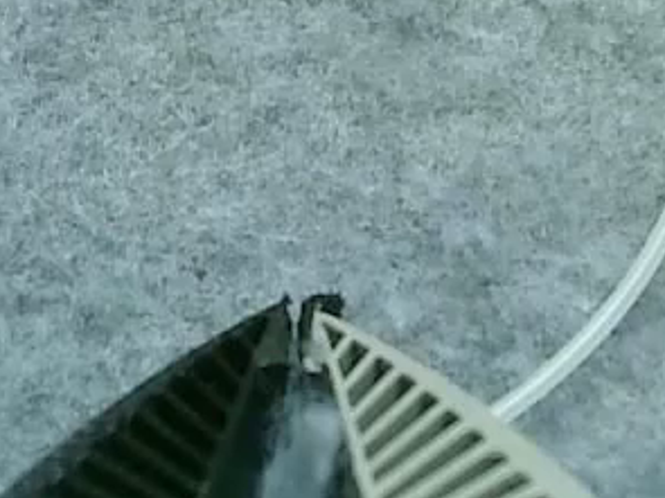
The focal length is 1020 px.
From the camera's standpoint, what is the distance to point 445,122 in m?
0.157

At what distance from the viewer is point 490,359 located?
0.478ft

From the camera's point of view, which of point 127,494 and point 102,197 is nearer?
point 127,494

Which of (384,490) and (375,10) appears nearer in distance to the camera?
(384,490)

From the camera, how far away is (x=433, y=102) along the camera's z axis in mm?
159

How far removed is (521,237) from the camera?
0.151 m

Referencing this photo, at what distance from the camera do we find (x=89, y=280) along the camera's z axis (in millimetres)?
152

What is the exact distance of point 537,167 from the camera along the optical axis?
155 millimetres

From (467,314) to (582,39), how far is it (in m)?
0.049

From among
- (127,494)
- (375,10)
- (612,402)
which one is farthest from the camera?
(375,10)

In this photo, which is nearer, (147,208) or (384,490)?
(384,490)

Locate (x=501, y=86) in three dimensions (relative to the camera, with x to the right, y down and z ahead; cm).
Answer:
(2.7, -2.6, 15.9)

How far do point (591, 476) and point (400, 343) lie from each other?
31 millimetres

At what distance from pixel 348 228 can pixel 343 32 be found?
34 millimetres

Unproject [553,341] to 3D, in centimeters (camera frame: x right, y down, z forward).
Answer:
(3.1, 1.3, 14.6)

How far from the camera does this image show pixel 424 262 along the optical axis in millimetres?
151

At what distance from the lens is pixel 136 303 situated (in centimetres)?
15.0

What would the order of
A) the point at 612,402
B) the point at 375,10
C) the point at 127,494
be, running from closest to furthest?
the point at 127,494 < the point at 612,402 < the point at 375,10

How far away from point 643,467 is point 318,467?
4.4 cm

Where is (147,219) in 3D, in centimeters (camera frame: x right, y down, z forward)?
(-2.8, -0.4, 15.4)

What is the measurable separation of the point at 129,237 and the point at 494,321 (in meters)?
0.056

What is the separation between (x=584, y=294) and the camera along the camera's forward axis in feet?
0.486

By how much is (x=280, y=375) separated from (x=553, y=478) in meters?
0.038
